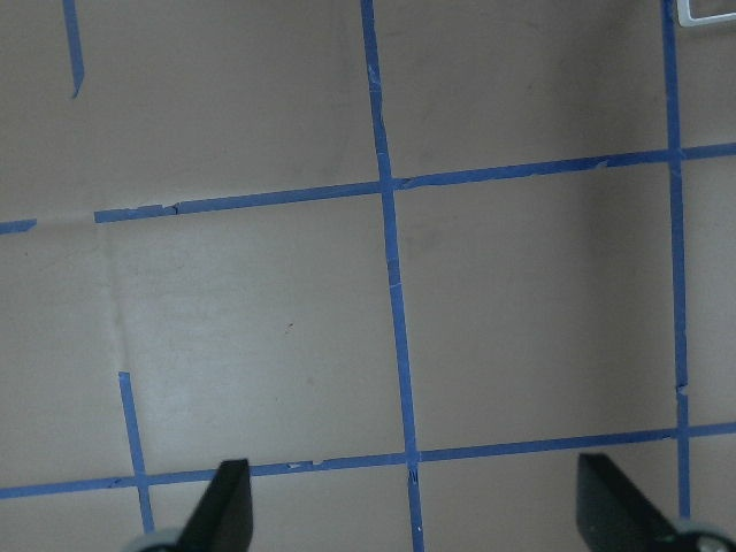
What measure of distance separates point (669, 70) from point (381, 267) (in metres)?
0.282

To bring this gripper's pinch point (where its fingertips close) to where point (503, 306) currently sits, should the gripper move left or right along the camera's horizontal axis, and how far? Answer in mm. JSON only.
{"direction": "right", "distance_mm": 102}

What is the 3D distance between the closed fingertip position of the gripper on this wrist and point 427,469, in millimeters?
341

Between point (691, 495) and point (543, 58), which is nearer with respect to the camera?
point (543, 58)

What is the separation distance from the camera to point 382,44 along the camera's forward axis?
43.3 cm

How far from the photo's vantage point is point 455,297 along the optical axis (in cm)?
45.8

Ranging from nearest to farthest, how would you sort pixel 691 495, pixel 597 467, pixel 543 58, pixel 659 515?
pixel 659 515 → pixel 597 467 → pixel 543 58 → pixel 691 495

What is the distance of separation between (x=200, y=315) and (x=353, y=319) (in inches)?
5.24

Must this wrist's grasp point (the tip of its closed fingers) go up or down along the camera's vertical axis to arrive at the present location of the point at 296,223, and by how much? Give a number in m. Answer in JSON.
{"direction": "up", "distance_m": 0.102}

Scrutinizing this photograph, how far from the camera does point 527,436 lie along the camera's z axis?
1.549 feet

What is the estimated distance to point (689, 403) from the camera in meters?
0.465

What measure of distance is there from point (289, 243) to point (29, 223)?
22.5cm

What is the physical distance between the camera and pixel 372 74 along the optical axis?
43.6 centimetres

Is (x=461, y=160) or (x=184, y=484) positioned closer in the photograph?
(x=461, y=160)

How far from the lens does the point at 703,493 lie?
475 millimetres

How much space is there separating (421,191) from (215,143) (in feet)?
0.578

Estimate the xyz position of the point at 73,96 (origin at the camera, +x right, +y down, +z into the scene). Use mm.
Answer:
(-248, -150, 444)

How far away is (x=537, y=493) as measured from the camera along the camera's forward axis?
18.85 inches

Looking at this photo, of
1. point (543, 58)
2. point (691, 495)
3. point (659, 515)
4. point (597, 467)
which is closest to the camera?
point (659, 515)

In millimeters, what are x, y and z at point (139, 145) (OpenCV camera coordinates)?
(-193, -109, 448)

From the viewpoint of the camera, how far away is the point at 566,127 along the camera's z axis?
0.437 meters

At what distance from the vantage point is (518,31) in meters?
0.429

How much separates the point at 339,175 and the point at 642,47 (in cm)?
26.4

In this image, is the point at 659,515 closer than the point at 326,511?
Yes

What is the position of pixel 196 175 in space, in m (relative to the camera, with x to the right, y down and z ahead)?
(-0.147, -0.085, 0.450)

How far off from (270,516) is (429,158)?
13.79 inches

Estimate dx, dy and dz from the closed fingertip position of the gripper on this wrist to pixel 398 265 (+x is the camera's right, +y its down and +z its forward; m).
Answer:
(0.012, -0.067, 0.295)
